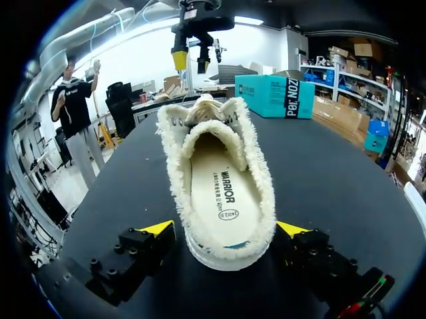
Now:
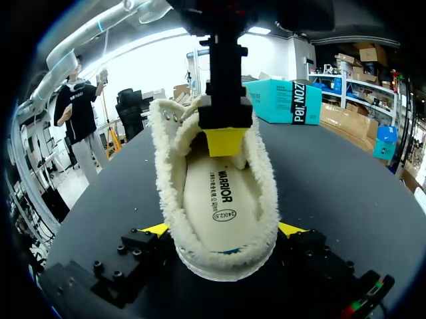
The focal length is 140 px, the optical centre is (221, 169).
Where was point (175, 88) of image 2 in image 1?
[165, 80]
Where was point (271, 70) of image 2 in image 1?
[262, 60]
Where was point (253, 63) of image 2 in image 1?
[245, 53]
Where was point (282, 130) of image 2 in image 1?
[275, 125]
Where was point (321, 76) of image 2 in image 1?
[313, 68]
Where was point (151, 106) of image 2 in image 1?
[159, 114]
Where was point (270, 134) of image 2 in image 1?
[264, 129]
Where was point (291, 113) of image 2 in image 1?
[284, 108]
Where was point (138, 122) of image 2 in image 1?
[129, 116]
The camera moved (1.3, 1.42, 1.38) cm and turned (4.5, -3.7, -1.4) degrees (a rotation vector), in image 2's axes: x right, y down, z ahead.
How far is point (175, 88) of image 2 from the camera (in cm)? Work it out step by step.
Same point in image 1: (165, 80)
Lens distortion: too large to triangulate
Depth: about 157.1 cm
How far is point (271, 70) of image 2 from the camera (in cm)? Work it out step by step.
Same point in image 1: (262, 60)
Lens distortion: too large to triangulate
Depth: about 247.9 cm
